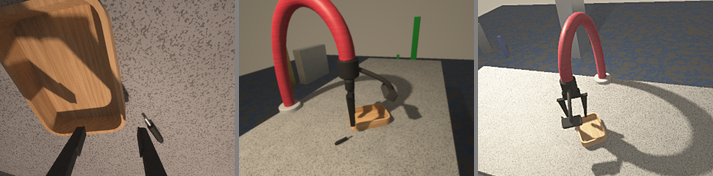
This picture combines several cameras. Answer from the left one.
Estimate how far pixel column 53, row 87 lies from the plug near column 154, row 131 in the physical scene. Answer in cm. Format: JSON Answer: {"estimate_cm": 14.9}
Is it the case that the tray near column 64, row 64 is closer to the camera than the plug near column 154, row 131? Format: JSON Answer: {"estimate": true}
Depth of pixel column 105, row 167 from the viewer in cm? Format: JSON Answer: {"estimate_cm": 23.5}
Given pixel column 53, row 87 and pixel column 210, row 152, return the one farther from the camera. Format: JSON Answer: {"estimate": "pixel column 210, row 152"}
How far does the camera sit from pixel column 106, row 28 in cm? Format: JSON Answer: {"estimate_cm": 8.6}
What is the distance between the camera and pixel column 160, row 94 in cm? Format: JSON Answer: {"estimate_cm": 14.4}
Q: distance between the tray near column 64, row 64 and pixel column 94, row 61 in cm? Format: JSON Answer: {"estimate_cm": 3.4}
